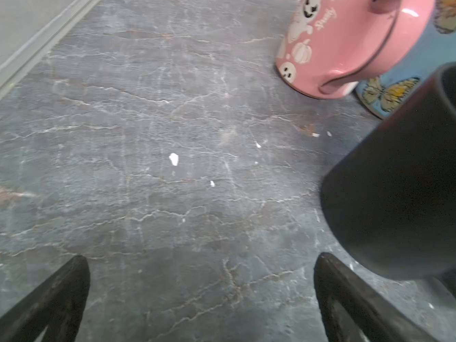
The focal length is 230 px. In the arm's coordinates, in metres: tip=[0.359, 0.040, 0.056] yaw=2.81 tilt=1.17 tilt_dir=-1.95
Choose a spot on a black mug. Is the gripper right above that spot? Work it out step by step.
Black mug: at (427, 196)
Spot straight below the gripper: (192, 293)
Gap right in the image ≈ 0.098 m
Gap up in the image ≈ 0.024 m
Image right, in the arm's axes = (cos(yaw), sin(yaw)) = (cos(2.81), sin(2.81)) = (-0.946, 0.326)
Image up, in the arm's axes = (-sin(yaw), cos(yaw)) = (-0.326, -0.946)
Move = gap right · image right + gap up · image up = 0.098 · (-0.946, 0.326) + 0.024 · (-0.326, -0.946) = (-0.101, 0.009) m
New position = tip + move = (0.359, 0.040) + (-0.101, 0.009) = (0.258, 0.049) m
Length of the move = √((-0.101)² + 0.009²) = 0.101 m
Lined up (within 0.02 m)? 0.101 ≥ 0.02, so no
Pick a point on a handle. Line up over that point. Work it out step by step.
Handle: at (413, 11)
Spot straight below the gripper: (192, 293)
Gap right in the image ≈ 0.115 m
Gap up in the image ≈ 0.112 m
Image right, in the arm's axes = (cos(yaw), sin(yaw)) = (cos(2.81), sin(2.81)) = (-0.946, 0.326)
Image up, in the arm's axes = (-sin(yaw), cos(yaw)) = (-0.326, -0.946)
Move = gap right · image right + gap up · image up = 0.115 · (-0.946, 0.326) + 0.112 · (-0.326, -0.946) = (-0.145, -0.068) m
New position = tip + move = (0.359, 0.040) + (-0.145, -0.068) = (0.214, -0.028) m
Length of the move = √((-0.145)² + (-0.068)²) = 0.160 m
Lined up before the move (within 0.02 m)? 0.160 ≥ 0.02, so no
